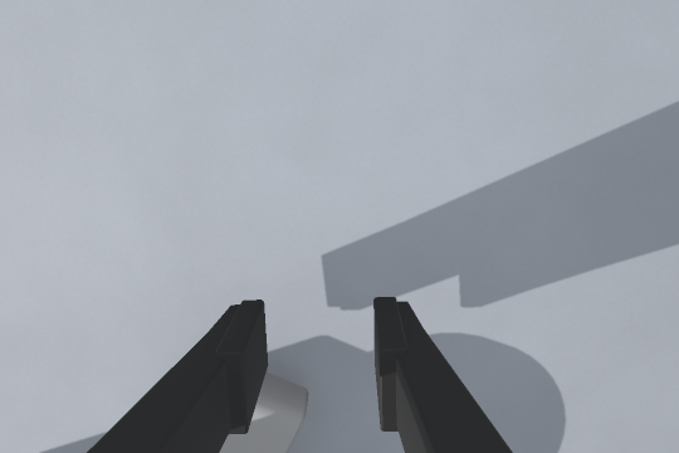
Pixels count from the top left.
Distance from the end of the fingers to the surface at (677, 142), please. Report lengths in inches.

4

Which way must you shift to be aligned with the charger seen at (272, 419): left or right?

left

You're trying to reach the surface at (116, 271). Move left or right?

left

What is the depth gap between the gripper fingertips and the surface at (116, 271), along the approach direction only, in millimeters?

16

